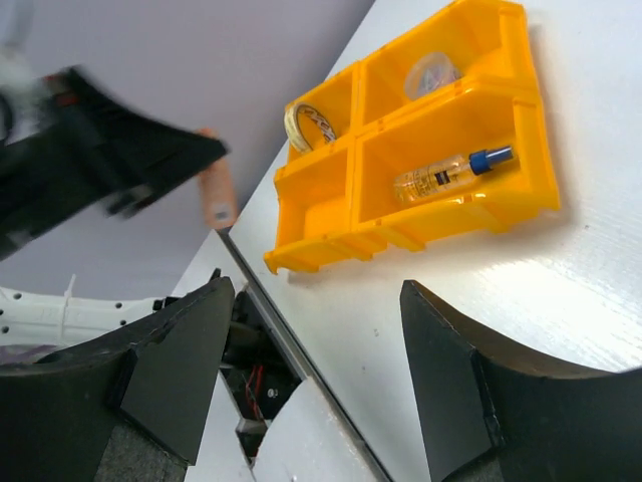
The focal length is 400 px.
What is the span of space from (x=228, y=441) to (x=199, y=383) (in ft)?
1.604

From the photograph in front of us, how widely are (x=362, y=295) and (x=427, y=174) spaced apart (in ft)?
0.508

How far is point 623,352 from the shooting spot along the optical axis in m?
0.275

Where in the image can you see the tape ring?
[306,123]

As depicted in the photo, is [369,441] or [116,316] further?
[116,316]

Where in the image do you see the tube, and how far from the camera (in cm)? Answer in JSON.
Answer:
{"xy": [451, 173], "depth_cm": 39.6}

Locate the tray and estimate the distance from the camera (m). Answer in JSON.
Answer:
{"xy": [451, 223], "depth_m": 0.366}

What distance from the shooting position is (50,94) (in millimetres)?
237

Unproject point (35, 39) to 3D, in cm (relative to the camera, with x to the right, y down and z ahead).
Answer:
(-38.6, -26.0, 51.1)

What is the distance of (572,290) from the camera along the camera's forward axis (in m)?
0.311

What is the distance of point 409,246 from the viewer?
412 mm

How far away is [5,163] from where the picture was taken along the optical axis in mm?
230

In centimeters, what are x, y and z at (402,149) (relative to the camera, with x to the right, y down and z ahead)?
(8.0, -9.8, 43.3)

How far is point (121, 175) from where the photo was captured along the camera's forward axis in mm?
261

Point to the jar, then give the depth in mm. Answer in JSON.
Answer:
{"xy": [431, 75], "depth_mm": 438}

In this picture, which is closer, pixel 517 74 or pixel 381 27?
pixel 517 74

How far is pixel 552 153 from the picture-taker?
0.361m

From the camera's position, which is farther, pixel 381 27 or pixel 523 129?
pixel 381 27

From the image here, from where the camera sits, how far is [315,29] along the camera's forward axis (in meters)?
0.684

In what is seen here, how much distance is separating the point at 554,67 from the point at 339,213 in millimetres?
288

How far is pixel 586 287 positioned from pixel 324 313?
0.927ft
